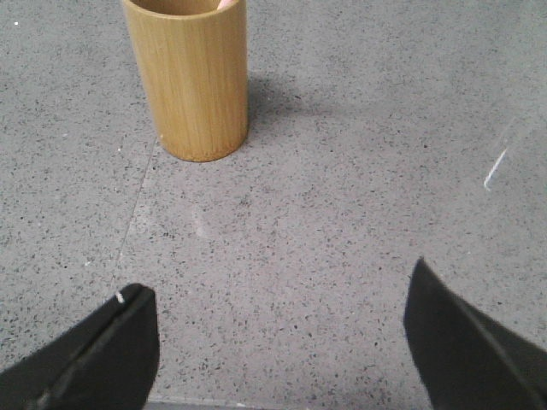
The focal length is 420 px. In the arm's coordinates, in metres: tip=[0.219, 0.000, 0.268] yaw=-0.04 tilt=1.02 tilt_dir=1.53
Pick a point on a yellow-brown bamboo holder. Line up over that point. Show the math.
Yellow-brown bamboo holder: pixel (189, 43)
Going straight down, the gripper lands: below the picture
Error right in the picture ≈ -0.053 m
Error up in the picture ≈ 0.190 m
Picture right, in the arm's axes = (cos(yaw), sin(yaw)) = (cos(-0.04), sin(-0.04)) = (0.999, -0.040)
Picture up, in the arm's axes = (-sin(yaw), cos(yaw)) = (0.040, 0.999)
Move = error right × picture right + error up × picture up = -0.053 × (0.999, -0.040) + 0.190 × (0.040, 0.999) = (-0.045, 0.192) m
Goal = tip + move = (0.219, 0.000) + (-0.045, 0.192) = (0.174, 0.192) m
Distance to move = √((-0.045)² + 0.192²) = 0.197 m
Lined up to begin with (within 0.02 m)? 0.197 ≥ 0.02, so no
